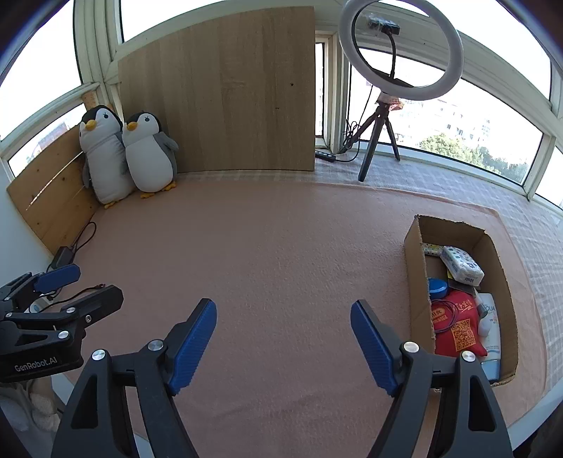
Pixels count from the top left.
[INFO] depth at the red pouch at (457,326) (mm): 181
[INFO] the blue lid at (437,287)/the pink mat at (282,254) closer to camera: blue lid
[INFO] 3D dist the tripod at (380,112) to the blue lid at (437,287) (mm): 389
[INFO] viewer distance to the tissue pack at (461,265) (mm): 227
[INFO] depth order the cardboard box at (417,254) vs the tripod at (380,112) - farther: tripod
